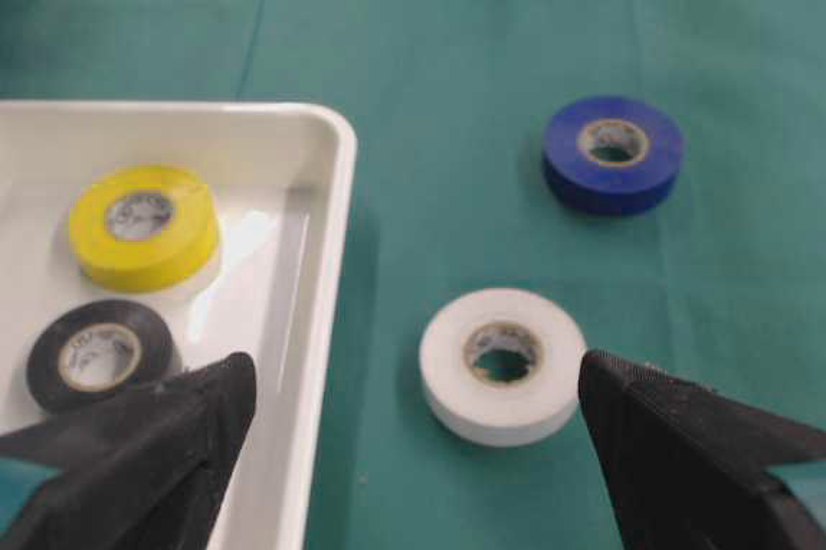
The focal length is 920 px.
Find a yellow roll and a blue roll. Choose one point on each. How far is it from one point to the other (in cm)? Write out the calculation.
Yellow roll: at (144, 229), depth ≈ 46.8 cm
Blue roll: at (610, 147), depth ≈ 50.7 cm
Difference in the image plane ≈ 25.2 cm
Depth difference = 50.7 - 46.8 = 3.9 cm
Total distance = √(difference in the image plane² + depth difference²) = √(25.2² + 3.9²) = 25.5 cm
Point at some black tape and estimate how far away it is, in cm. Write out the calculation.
Pixel: (115, 339)
Edges: (26, 376), (165, 326)
Size in pixels = √((165 - 26)² + (376 - 326)²) = 148 px
Physical size ≈ 6.6 cm
Distance from the camera = focal length · physical size / size in pixels = 920 · 6.6 / 148 = 41.0 cm
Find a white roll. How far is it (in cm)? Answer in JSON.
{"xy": [489, 411], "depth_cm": 40.2}
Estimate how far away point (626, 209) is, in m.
0.483
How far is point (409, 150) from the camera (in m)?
0.521
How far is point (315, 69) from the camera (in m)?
0.563
